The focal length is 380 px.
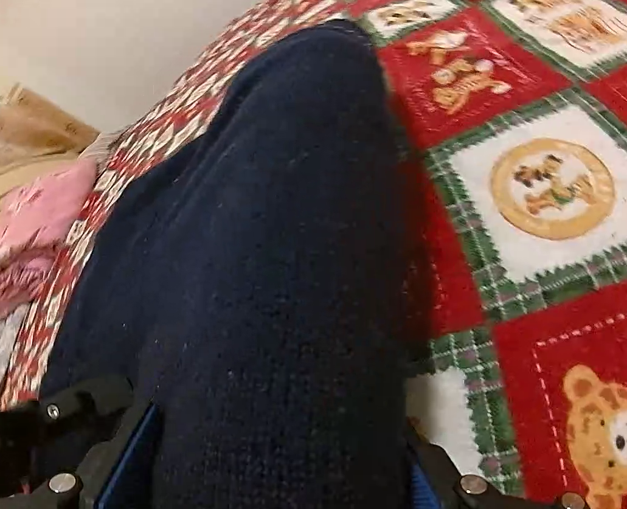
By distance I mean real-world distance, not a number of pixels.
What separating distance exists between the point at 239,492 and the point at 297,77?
0.145m

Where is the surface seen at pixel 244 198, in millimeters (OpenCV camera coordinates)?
(-21, -18, 116)

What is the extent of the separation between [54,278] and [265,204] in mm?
881

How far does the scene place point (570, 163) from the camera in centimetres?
12.2

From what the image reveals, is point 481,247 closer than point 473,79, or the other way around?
point 481,247

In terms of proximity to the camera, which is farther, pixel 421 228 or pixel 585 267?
pixel 421 228

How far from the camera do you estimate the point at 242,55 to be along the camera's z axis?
663mm

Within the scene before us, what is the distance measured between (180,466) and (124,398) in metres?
0.079

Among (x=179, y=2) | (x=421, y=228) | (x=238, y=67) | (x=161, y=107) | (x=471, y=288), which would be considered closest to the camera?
(x=471, y=288)

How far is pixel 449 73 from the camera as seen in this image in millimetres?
201

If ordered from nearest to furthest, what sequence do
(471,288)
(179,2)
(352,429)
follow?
(352,429), (471,288), (179,2)

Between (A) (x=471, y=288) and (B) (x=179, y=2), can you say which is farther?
(B) (x=179, y=2)

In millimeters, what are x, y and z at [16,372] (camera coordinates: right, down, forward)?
(-687, 253, 638)

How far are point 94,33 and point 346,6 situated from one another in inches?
74.15

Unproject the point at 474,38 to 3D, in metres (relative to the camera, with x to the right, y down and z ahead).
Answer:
(0.112, -0.149, 0.207)

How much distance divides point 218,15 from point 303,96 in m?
1.977

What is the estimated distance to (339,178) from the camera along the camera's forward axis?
117 millimetres

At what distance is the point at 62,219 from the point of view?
3.104 feet

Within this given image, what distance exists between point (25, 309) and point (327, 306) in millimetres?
1222

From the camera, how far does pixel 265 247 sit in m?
0.102

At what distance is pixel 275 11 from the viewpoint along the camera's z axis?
78.7cm

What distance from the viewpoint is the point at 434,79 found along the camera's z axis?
20.8 cm

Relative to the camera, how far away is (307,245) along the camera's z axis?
0.334ft
